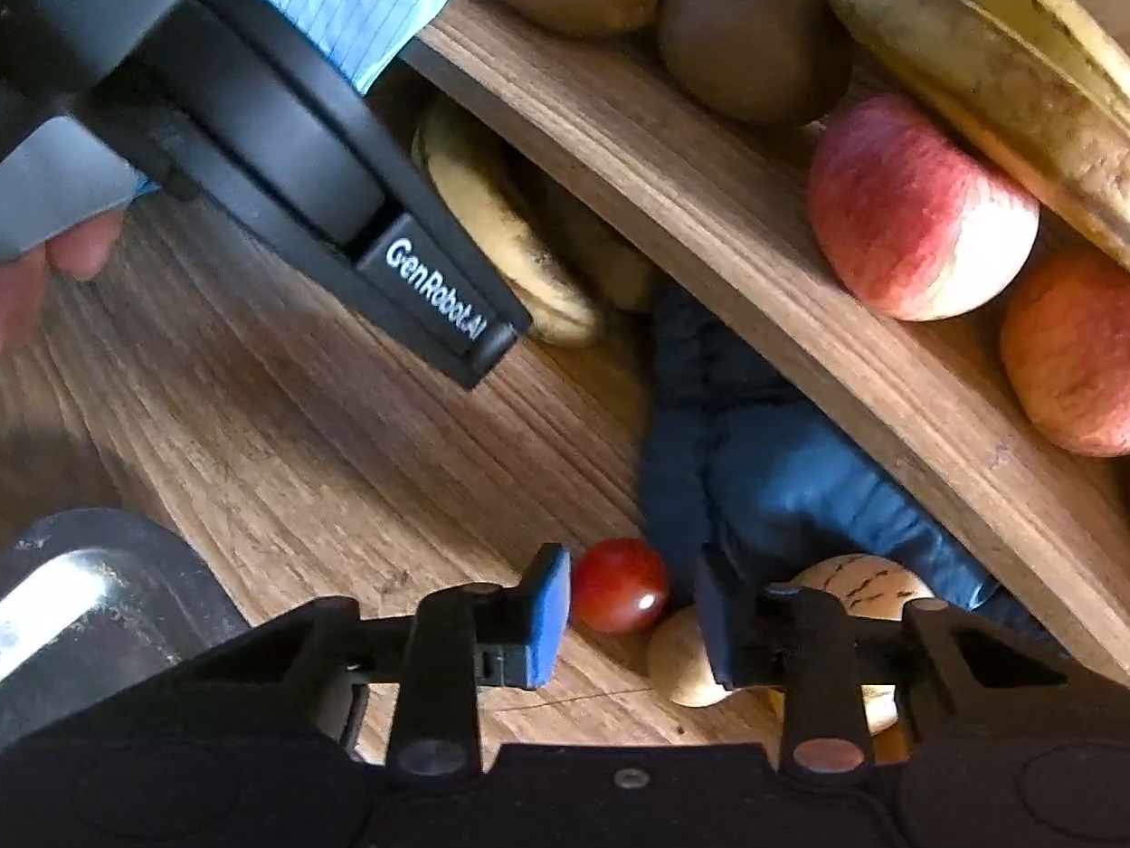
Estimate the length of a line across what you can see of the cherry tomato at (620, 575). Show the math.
Real size ≈ 2.5 cm
Opposite edges: (620, 538), (620, 634)
Size in the image = 634 − 538 = 96 px
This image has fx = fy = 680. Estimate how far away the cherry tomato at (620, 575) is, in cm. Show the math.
Depth = focal length × real size ÷ size in the image = 680 × 2.5 ÷ 96 = 17.7 cm
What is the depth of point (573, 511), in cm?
19.1
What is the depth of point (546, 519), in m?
0.187
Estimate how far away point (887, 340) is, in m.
0.176
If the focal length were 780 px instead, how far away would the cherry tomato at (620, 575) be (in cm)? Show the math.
Depth = focal length × real size ÷ size in the image = 780 × 2.5 ÷ 96 = 20.3 cm
